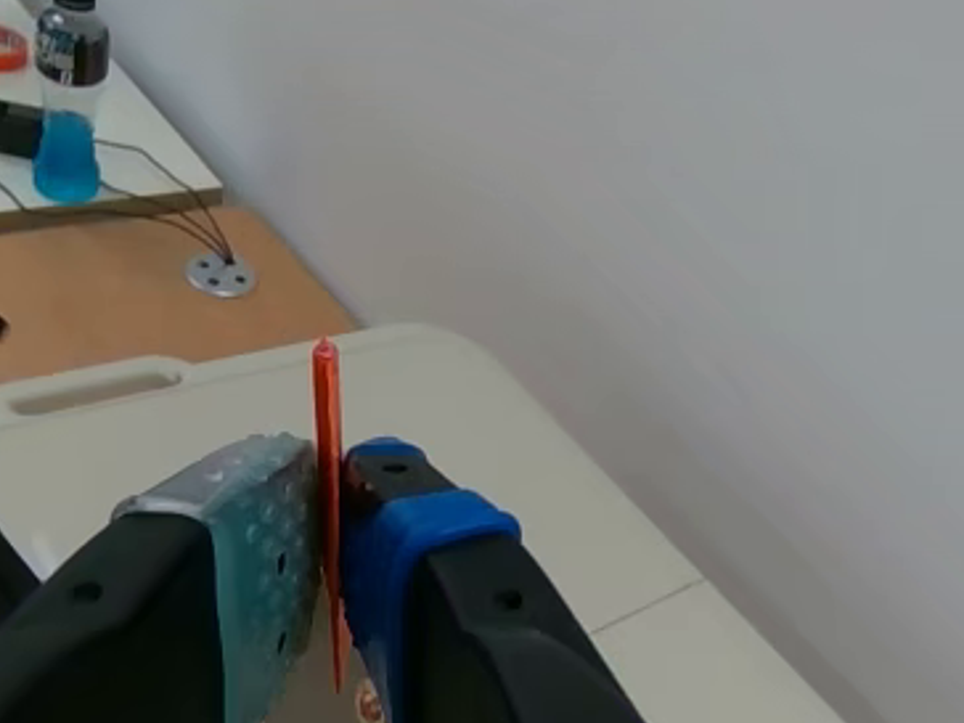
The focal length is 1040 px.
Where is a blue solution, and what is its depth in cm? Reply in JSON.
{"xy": [70, 176], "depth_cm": 109.3}
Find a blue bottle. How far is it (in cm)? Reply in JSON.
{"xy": [75, 48], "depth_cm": 98.5}
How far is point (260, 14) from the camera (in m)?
1.088
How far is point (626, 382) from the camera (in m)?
0.823
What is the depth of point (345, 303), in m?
1.105
